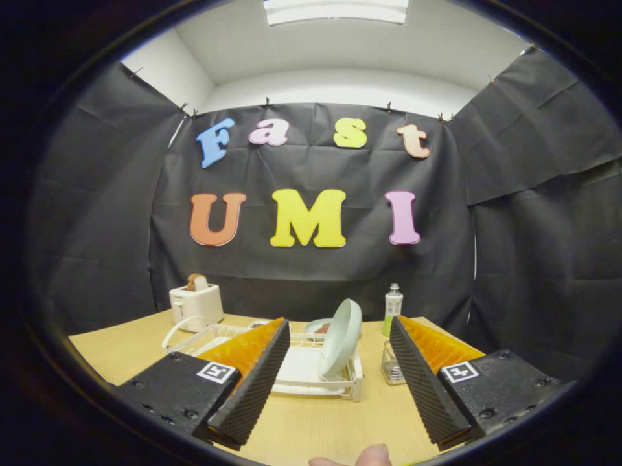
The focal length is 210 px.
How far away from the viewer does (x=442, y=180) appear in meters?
0.955

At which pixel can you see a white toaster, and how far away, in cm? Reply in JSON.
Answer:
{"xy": [196, 306], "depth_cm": 57.0}

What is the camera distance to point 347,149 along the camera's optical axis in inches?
40.48

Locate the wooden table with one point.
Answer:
(311,427)

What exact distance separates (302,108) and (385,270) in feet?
3.918

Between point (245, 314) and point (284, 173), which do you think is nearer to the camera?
point (245, 314)

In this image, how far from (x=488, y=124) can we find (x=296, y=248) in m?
1.272

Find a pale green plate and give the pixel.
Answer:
(342, 340)

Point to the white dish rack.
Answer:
(317, 388)

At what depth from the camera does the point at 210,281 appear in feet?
3.046

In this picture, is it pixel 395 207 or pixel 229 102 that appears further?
pixel 229 102

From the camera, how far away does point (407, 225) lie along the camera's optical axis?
939mm

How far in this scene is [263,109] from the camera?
1097mm

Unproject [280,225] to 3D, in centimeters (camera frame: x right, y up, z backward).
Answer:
(-14.1, 4.0, -97.0)

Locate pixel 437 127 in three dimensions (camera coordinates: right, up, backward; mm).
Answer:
(791, 824, -1016)

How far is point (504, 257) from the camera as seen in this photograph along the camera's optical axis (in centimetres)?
62.9

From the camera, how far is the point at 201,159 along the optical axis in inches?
40.94

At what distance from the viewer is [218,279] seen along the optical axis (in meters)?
0.930

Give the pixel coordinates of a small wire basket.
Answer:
(391,367)

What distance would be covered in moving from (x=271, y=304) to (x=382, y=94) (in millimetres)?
1708

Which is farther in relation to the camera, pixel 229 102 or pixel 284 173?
pixel 229 102

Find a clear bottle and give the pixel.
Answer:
[394, 306]

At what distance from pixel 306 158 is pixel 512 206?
1.048m
